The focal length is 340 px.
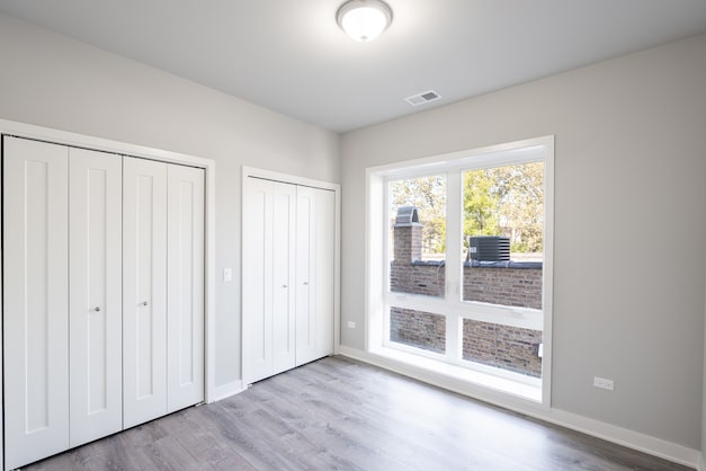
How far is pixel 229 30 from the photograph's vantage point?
2.26 metres

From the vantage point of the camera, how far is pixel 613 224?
2540 millimetres

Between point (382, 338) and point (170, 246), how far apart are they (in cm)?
261

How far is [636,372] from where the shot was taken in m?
2.44

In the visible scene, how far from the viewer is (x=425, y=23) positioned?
7.08 ft

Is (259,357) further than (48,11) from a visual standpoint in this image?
Yes

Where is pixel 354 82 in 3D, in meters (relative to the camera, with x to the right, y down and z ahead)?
(0.01, -1.31, 2.97)

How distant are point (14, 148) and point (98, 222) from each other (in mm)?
619

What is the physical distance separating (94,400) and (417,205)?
132 inches

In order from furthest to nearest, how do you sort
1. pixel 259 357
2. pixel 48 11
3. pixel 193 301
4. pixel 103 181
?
pixel 259 357 → pixel 193 301 → pixel 103 181 → pixel 48 11

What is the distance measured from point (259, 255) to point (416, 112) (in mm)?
2200

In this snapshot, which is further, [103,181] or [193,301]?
[193,301]

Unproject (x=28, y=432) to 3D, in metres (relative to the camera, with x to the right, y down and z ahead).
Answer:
(-2.06, 1.25, 2.17)

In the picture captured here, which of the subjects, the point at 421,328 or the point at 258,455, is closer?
the point at 258,455

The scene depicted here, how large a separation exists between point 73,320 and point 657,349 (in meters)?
4.00

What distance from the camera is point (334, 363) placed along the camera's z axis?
403cm

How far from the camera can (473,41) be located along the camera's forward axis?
7.67 ft

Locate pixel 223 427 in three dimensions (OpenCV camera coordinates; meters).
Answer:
(-1.00, 1.48, 2.65)

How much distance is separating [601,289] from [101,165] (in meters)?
3.77

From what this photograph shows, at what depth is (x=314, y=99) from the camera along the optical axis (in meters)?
3.34

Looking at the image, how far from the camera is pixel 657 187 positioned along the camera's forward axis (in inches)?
93.7

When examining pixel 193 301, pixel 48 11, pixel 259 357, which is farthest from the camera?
pixel 259 357

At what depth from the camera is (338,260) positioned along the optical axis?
4.35 m
